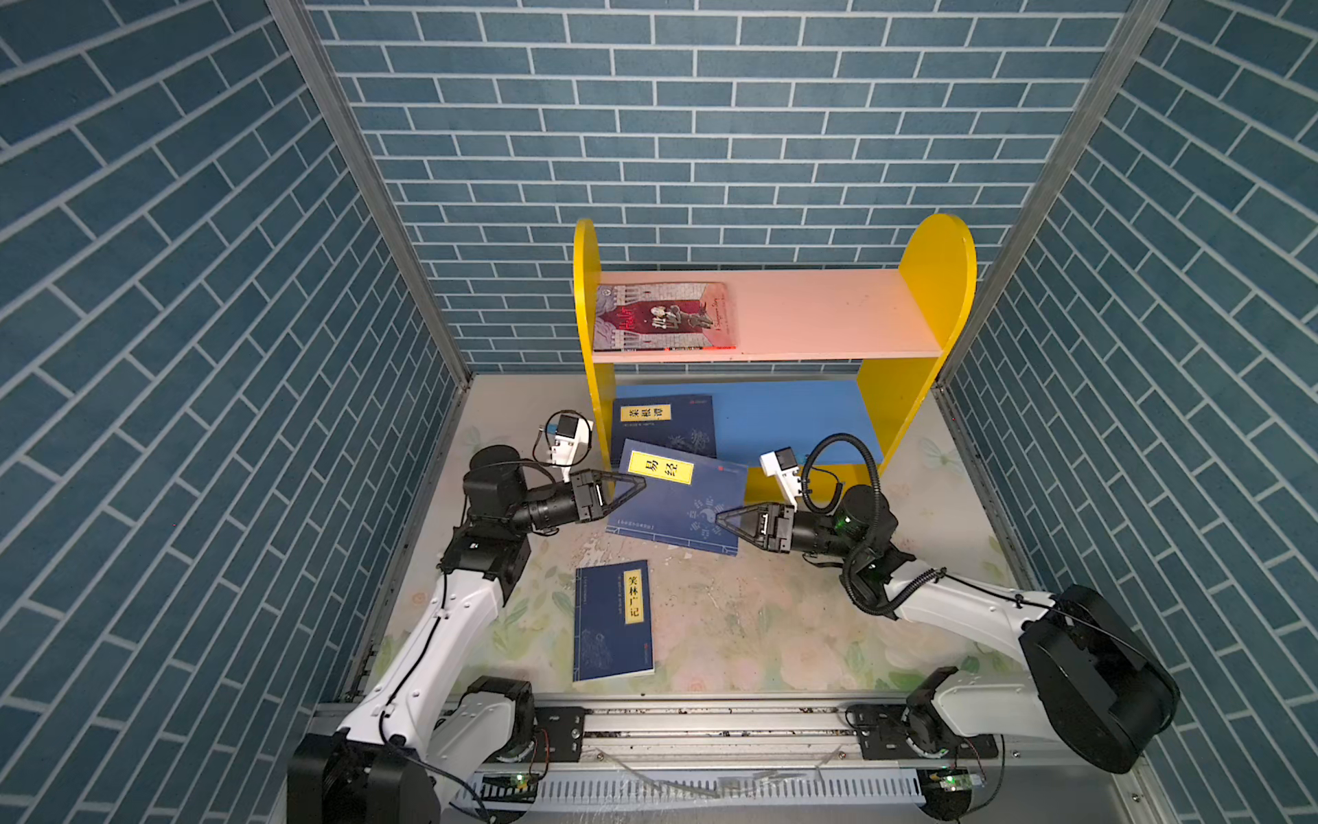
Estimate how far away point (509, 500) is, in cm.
60.2
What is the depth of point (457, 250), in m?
1.037
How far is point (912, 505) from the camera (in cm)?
101.8
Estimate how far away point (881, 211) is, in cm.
96.8
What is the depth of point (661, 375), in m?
1.284
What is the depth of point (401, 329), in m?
1.034
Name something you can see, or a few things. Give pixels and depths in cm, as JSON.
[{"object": "Hamlet picture book", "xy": [645, 316], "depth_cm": 73.8}]
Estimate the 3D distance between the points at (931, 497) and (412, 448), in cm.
107.9
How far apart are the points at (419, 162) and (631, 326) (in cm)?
54.2
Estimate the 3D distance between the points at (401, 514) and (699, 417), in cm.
64.1
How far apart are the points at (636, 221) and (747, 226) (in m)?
0.215
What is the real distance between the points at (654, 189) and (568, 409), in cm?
50.4
